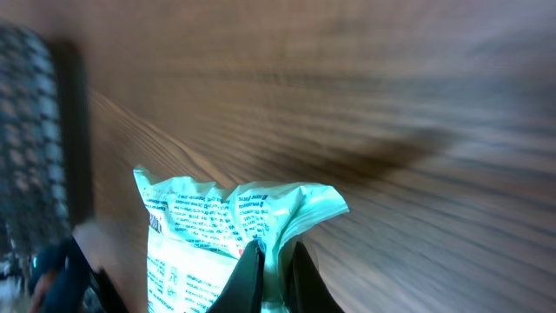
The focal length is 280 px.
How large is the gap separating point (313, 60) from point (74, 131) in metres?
0.454

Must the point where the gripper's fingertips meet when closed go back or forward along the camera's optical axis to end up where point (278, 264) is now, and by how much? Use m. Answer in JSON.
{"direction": "back", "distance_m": 0.019}

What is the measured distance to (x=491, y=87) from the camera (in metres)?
0.111

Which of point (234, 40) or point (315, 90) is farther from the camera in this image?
point (234, 40)

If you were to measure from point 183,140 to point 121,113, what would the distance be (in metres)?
0.154

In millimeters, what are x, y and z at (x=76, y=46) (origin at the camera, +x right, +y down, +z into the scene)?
(-323, -177, 454)

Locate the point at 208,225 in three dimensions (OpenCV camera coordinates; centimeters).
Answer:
(-2.5, 2.6, 10.3)

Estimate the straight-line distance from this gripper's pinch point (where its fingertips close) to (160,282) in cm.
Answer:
6.8

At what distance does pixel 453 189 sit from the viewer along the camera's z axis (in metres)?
0.126

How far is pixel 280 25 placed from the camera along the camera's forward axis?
176mm

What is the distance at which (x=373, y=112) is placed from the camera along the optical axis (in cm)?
14.5

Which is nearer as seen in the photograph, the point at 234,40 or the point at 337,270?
the point at 337,270

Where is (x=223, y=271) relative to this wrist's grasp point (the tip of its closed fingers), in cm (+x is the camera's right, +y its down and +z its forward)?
(-1.9, 0.9, 1.1)

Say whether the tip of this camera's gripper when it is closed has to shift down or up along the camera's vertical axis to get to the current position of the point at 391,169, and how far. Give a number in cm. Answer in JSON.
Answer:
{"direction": "up", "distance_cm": 2.7}

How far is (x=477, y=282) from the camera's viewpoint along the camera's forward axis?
0.410ft

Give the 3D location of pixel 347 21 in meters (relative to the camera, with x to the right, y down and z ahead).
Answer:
(0.038, -0.070, 0.146)

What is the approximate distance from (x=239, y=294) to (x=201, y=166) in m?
0.207

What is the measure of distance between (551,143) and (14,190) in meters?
0.580

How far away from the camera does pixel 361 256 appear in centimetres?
16.2

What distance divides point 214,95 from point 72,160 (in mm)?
377

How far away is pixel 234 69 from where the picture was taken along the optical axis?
210mm

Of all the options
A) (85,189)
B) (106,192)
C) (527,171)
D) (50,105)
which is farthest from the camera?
(85,189)

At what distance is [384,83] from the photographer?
0.456 ft

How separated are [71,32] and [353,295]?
559mm

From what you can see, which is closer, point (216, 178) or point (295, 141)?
point (295, 141)

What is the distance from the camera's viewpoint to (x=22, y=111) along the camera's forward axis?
0.385m

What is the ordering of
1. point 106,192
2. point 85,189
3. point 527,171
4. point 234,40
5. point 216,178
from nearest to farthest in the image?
point 527,171, point 234,40, point 216,178, point 106,192, point 85,189
